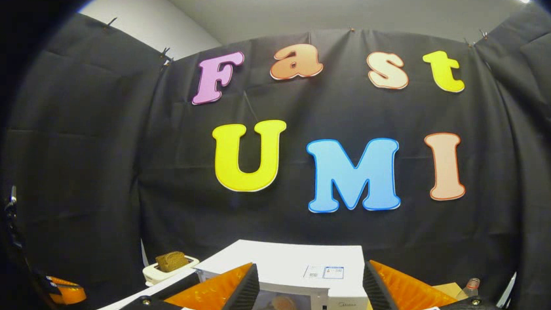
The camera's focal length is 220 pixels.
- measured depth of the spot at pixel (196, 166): 86.3 centimeters
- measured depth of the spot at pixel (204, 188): 83.7 centimeters
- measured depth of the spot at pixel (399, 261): 58.8 centimeters
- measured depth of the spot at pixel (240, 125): 84.3 centimeters
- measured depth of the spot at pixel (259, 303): 48.1 centimeters
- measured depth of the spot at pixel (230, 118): 86.6 centimeters
